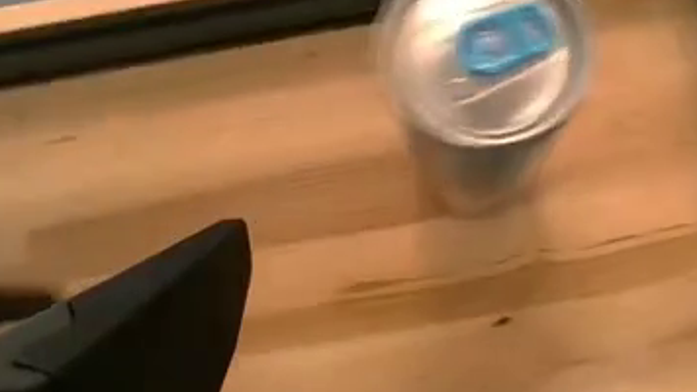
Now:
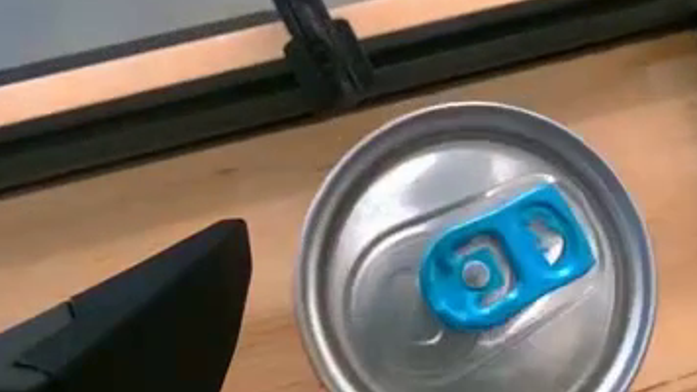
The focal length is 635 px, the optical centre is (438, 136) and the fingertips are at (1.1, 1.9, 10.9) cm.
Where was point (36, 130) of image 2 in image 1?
[165, 13]
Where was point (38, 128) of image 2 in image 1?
[167, 11]
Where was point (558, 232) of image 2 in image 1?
[539, 28]
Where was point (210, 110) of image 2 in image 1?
[301, 4]
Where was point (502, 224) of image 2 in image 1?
[506, 20]
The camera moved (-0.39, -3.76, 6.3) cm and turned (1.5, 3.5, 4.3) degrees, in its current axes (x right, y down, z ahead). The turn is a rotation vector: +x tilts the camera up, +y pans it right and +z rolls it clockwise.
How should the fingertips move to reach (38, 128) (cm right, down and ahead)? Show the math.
In image 1: (167, 11)
Lens distortion: small
Without the rotation = (167, 11) rotated by (-1.5, -3.5, -4.3) degrees = (113, 47)
Parallax in y = 47 - 128 = -81 px
Pixels from centre = 47 - 136 = -89 px
Depth = (focal length * move down - pixels from centre * move ahead) / parallax = (635 * (-3.76) - (-89) * 6.3) / (-81) = (-2387.6 - (-560.7)) / (-81) = -1826.9 / (-81) = 22.6 cm
Right of the camera ~ -14.4 cm
Down from the camera ~ -0.3 cm
Offset = (right, down, depth) - fingertips = (-14.4, -0.3, 22.6) - (1.1, 1.9, 10.9) = (-15.5, -2.2, 11.7) cm
Between the fingers? no
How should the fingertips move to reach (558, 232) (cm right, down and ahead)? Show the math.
In image 1: (539, 28)
Lens distortion: small
Without the rotation = (539, 28) rotated by (-1.5, -3.5, -4.3) degrees = (492, 40)
Parallax in y = 40 - 232 = -192 px
Pixels from centre = 40 - 136 = -96 px
Depth = (focal length * move down - pixels from centre * move ahead) / parallax = (635 * (-3.76) - (-96) * 6.3) / (-192) = (-2387.6 - (-604.8)) / (-192) = -1782.8 / (-192) = 9.3 cm
Right of the camera = (x - centre x) * depth / focal length = (558 - 438) * 9.3 / 635 = 1.8 cm
Down from the camera = (y - centre y) * depth / focal length = (232 - 136) * 9.3 / 635 = 1.4 cm
Offset = (right, down, depth) - fingertips = (1.8, 1.4, 9.3) - (1.1, 1.9, 10.9) = (0.7, -0.5, -1.6) cm
Between the fingers? maybe
